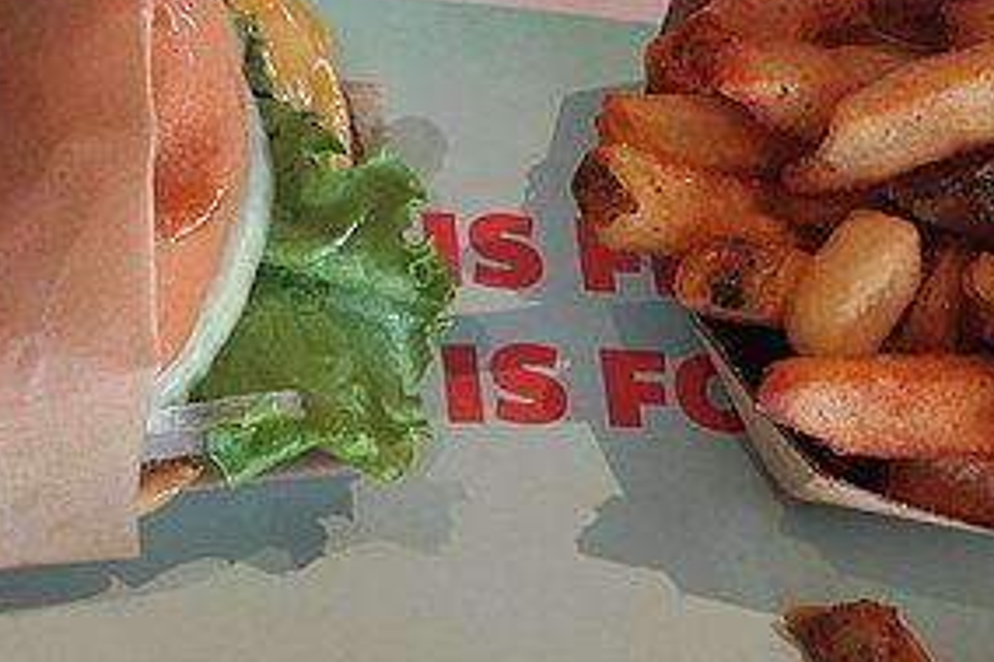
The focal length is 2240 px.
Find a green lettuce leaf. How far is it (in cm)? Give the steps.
Position in the image: (334, 309)
Edges: (250, 43), (327, 453)
Size in pixels = sqrt((327 - 250)**2 + (453 - 43)**2) = 417 px
Physical size ~ 5.9 cm
Depth = focal length * physical size / size in pixels = 2240 * 5.9 / 417 = 31.7 cm
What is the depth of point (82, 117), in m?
0.27
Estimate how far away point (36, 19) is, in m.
0.28
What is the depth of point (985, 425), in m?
0.32
